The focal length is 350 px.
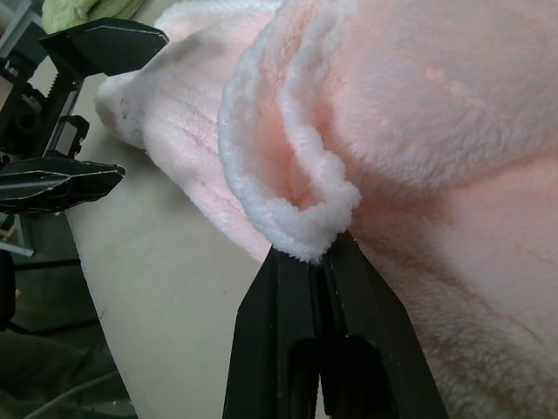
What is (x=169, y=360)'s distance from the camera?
15.2cm

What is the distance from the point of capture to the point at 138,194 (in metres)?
0.212

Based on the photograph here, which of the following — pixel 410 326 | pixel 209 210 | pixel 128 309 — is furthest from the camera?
pixel 128 309

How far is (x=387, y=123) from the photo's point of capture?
0.075 meters

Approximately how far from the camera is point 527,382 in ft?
0.201

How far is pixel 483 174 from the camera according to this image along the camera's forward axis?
2.98 inches

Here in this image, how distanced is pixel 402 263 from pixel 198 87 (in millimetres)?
122

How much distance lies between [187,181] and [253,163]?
0.077 meters

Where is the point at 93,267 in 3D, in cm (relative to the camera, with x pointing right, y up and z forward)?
(-11.6, -3.8, 21.5)

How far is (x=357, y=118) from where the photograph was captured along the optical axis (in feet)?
0.251

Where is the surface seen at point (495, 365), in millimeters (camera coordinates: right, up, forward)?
(41, -30, 64)

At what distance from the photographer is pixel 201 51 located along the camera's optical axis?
0.169m

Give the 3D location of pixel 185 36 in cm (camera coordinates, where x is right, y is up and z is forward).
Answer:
(-5.1, 9.3, 18.8)

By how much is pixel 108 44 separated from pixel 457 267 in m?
0.177

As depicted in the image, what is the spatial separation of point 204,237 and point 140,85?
0.316 feet

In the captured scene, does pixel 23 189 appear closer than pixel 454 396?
No

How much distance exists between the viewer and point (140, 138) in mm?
190

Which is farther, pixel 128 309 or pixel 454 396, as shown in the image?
pixel 128 309

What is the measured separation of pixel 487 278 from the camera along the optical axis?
0.239ft

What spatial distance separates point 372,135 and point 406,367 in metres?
0.046

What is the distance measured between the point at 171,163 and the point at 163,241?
1.93 inches

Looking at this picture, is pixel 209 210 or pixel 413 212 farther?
pixel 209 210

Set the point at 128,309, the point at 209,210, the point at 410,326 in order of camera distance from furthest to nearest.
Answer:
the point at 128,309
the point at 209,210
the point at 410,326
